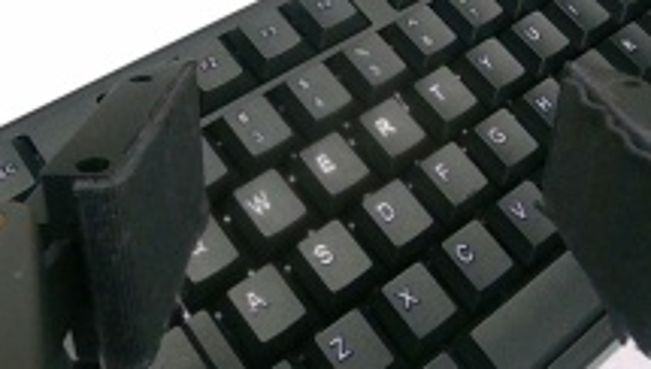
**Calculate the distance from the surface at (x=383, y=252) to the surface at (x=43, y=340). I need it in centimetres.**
about 10.3 centimeters

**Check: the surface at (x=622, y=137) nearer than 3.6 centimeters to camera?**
nope

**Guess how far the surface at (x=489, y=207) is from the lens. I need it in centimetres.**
about 16.7 centimeters

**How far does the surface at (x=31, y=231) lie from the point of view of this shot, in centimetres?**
about 7.5 centimeters

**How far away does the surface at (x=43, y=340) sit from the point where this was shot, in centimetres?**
about 6.1 centimeters

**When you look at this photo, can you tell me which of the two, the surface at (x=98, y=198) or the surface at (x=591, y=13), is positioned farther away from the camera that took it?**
the surface at (x=591, y=13)

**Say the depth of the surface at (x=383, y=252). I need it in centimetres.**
about 15.6 centimeters

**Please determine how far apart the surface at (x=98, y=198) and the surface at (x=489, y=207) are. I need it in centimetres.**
about 11.4 centimeters

